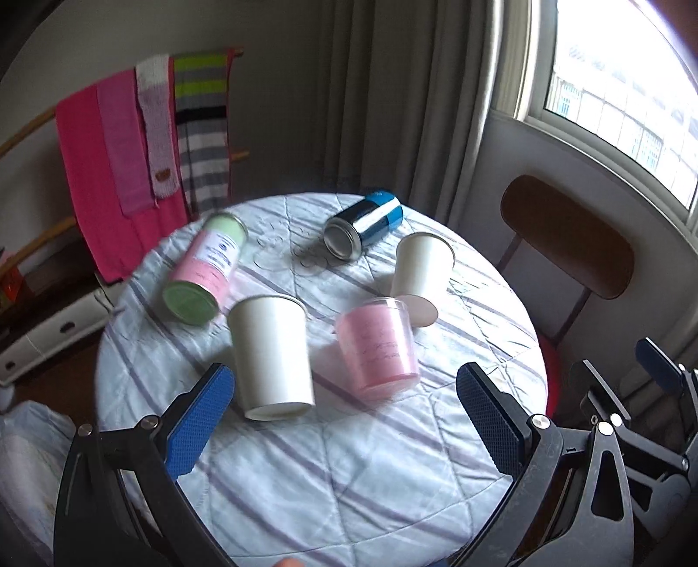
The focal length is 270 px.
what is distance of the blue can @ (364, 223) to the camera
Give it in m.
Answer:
around 0.321 m
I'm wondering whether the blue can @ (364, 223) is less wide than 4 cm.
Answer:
no
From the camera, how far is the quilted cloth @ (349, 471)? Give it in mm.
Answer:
around 167 mm
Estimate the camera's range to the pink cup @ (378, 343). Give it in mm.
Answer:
around 197 mm
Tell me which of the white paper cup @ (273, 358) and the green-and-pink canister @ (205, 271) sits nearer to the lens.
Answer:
the white paper cup
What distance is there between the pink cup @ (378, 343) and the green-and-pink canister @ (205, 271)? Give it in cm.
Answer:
around 17.3 cm
